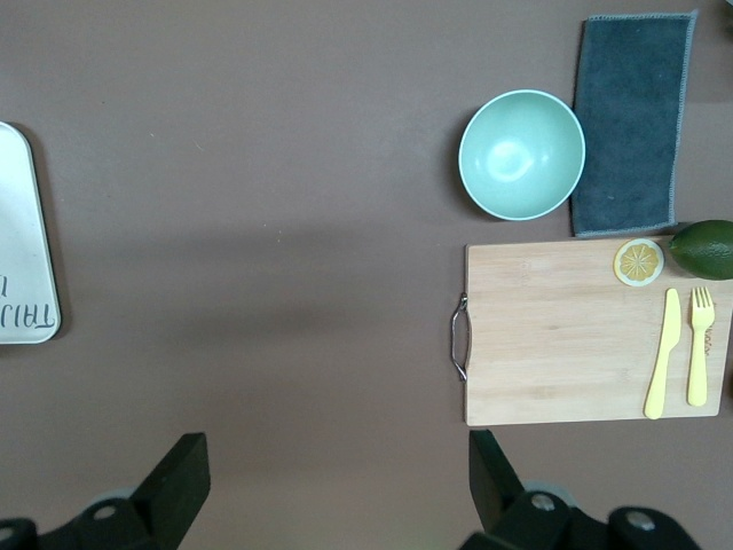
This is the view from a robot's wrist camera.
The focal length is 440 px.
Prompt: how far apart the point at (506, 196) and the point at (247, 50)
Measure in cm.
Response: About 33.3 centimetres.

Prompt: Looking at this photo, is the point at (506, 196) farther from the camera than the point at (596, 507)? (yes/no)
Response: No.

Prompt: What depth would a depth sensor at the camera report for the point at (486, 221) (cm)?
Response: About 52.9 centimetres.

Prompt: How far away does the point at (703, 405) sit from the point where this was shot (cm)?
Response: About 56.9 centimetres.

